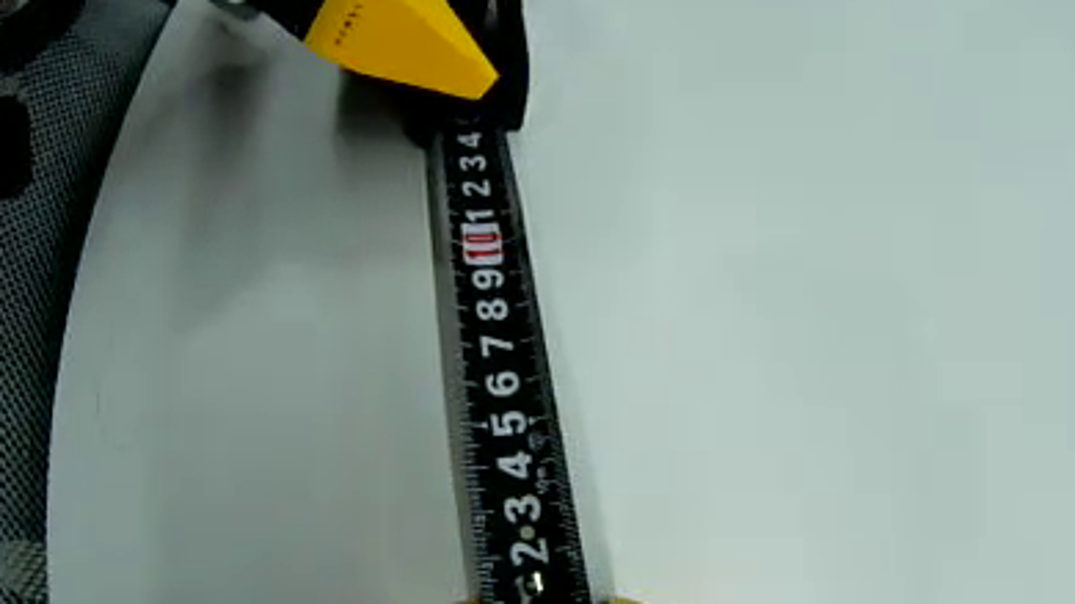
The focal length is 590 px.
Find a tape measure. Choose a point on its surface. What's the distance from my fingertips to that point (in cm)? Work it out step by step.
Where the fingertips would meet: pixel (564, 578), depth ≈ 12.5 cm
Tape measure: pixel (511, 453), depth ≈ 11.9 cm
Ahead = object depth − fingertip depth = 11.9 − 12.5 = -0.6 cm
Right of the fingertips ≈ -1.1 cm
Down from the fingertips ≈ -3.2 cm
Straight-line distance = √(ahead² + right² + down²) = √((-0.6)² + (-1.1)² + (-3.2)²) = 3.4 cm
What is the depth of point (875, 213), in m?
0.16
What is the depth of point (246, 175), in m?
0.18
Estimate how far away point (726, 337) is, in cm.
14.6
